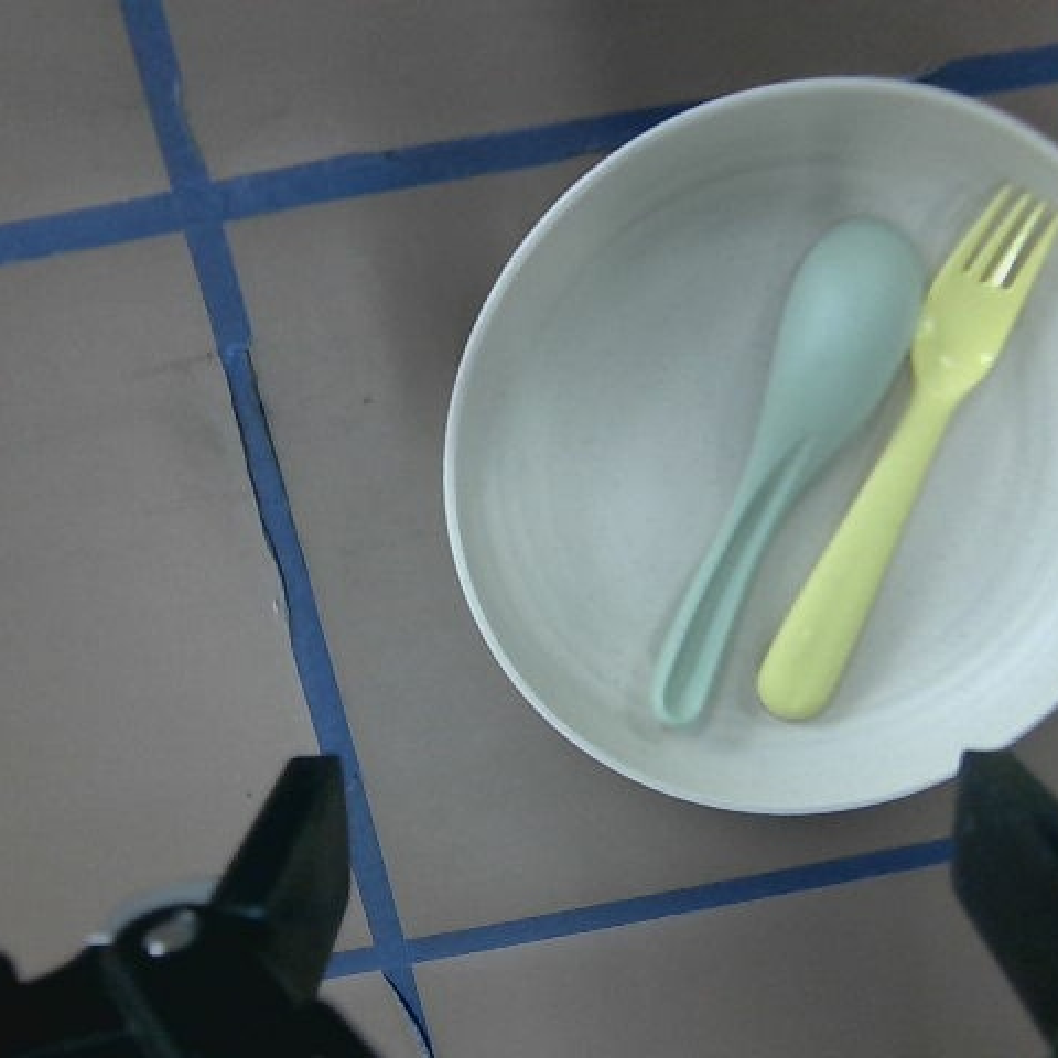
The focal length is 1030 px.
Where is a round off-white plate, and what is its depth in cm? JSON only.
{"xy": [609, 386], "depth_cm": 28.6}
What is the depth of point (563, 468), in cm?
29.2
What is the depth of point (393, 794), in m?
0.32
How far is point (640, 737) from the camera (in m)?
0.30
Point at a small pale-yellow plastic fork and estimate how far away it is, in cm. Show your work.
Position in the image: (981, 287)
Endpoints: (773, 713), (1026, 194)
Size in pixels = sqrt((1026 - 773)^2 + (713 - 194)^2) = 577 px
Real size: about 15.7 cm
Distance = focal length * real size / size in pixels = 1030 * 15.7 / 577 = 28.0 cm
